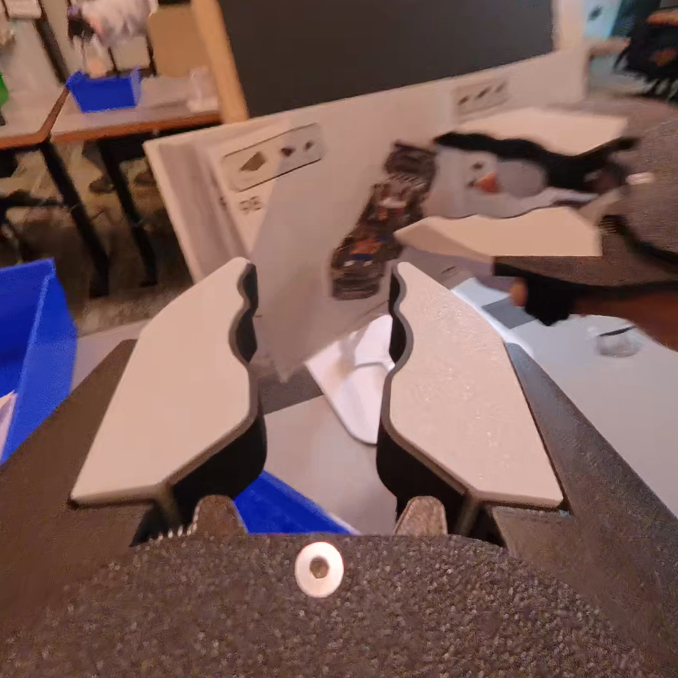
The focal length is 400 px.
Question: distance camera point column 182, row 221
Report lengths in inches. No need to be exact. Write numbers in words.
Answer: Eight inches.

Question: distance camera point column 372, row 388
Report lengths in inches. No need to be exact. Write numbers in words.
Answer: Seventeen inches.

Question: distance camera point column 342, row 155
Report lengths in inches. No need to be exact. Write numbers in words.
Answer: Eight inches.

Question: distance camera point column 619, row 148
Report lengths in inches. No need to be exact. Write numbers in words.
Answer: Seven inches.

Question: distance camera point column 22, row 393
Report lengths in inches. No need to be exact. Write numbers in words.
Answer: Twelve inches.

